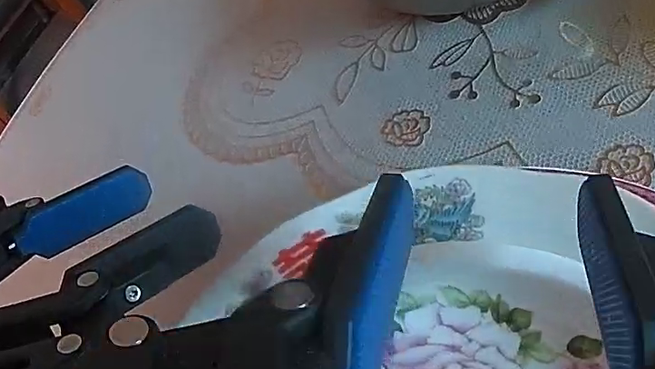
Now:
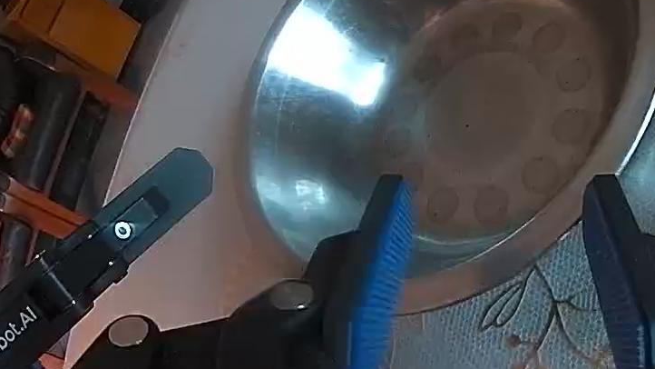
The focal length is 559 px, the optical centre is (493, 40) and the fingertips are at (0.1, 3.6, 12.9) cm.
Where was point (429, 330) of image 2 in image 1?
[389, 65]
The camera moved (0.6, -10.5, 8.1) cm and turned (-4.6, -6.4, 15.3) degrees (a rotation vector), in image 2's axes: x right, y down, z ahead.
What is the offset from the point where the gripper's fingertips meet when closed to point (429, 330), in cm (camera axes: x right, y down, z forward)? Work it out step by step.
Same point in image 1: (389, 65)
Lens distortion: too large to triangulate
Depth by eye ≈ 18.4 cm
Right of the camera ≈ -2.3 cm
Down from the camera ≈ 10.6 cm
Offset = (right, down, depth) − fingertips = (-2.3, 10.6, 18.4) − (0.1, 3.6, 12.9) = (-2.4, 7.0, 5.5) cm
Between the fingers? no
